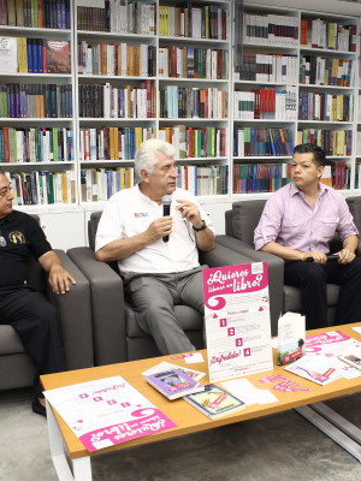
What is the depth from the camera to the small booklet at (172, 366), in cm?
219.9
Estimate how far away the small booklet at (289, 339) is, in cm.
230.7
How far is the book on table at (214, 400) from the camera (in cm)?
195.1
